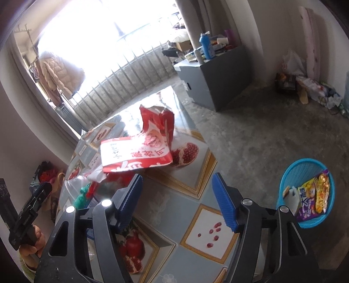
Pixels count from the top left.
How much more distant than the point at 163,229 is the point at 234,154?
The point at 234,154 is farther by 546 millimeters.
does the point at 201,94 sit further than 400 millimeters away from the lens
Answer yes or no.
Yes.
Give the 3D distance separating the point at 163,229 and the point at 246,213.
They're about 148 millimeters apart.
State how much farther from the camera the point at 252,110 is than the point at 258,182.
The point at 252,110 is 309 millimeters farther back.
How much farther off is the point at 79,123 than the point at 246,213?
The gap is 1455 millimeters.
